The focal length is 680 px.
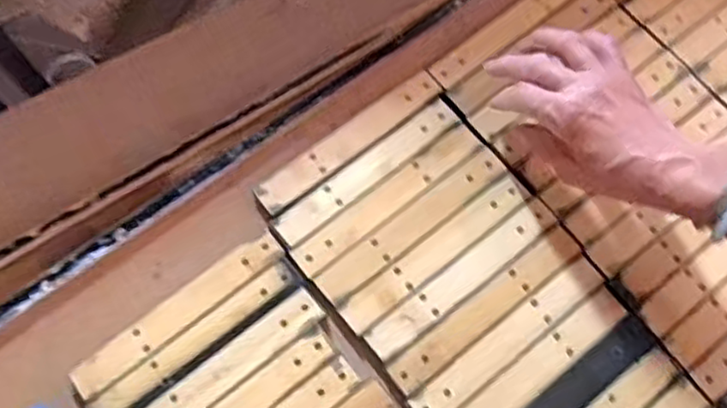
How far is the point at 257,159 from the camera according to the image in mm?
571

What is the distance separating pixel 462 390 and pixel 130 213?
1.018 ft

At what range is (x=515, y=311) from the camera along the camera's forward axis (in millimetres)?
531

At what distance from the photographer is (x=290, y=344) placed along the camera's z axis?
20.54 inches

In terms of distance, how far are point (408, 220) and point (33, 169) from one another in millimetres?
386

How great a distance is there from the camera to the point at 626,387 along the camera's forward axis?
1.683ft

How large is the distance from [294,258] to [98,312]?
0.512 ft

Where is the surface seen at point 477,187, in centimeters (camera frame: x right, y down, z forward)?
(9.5, -1.4, 56.7)

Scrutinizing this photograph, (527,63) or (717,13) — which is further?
(717,13)

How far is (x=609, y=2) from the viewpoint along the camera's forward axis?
0.631 meters

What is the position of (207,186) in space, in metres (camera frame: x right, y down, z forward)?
(-0.128, -0.015, 0.565)

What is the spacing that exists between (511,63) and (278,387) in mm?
301

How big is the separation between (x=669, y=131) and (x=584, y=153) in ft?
0.200

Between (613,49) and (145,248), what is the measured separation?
0.392 meters

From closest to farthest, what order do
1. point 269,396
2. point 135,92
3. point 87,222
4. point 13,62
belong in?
point 269,396 < point 87,222 < point 135,92 < point 13,62

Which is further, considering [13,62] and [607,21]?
[13,62]

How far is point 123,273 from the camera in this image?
540mm

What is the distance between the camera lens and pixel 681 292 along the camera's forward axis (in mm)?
538

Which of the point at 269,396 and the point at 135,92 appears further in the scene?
the point at 135,92

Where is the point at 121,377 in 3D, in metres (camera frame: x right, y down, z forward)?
(-0.181, 0.130, 0.512)

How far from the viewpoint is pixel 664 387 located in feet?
1.691

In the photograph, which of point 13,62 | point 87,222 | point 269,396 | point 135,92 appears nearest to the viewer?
point 269,396

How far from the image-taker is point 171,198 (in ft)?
1.854
